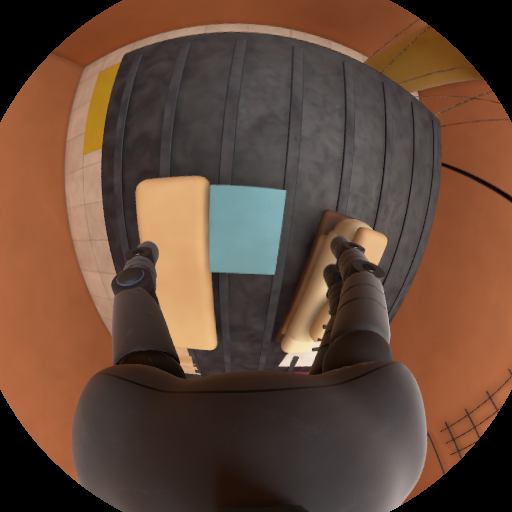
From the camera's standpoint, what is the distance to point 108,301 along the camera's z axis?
1.230 metres

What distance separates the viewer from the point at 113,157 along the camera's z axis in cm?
21.1

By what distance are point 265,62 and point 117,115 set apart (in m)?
0.287

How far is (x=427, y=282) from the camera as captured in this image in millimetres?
939

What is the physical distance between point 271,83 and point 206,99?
0.366ft

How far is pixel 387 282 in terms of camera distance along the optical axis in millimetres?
371

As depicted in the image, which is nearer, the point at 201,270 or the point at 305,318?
the point at 201,270

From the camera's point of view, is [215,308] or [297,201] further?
[215,308]

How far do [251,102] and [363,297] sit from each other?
0.304 m

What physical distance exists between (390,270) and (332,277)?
0.355 meters

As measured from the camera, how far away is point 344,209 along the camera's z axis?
0.284 metres

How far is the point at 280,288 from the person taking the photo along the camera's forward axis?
34.4cm

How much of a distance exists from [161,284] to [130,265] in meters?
0.208

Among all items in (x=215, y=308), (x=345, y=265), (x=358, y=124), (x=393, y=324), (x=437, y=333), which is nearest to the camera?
(x=345, y=265)

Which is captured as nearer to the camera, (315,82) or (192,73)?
(192,73)

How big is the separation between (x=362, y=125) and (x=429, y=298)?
1.528 meters

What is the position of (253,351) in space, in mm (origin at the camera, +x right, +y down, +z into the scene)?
(-7, 268, 438)

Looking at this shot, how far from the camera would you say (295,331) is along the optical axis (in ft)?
1.083

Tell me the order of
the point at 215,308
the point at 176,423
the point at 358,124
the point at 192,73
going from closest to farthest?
the point at 176,423, the point at 192,73, the point at 358,124, the point at 215,308

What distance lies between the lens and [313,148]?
9.54 inches

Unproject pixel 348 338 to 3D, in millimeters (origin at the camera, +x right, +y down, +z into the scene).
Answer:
(29, 26, 45)

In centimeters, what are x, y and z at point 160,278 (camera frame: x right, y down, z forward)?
(-16.9, 4.0, 27.5)

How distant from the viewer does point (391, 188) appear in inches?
10.79
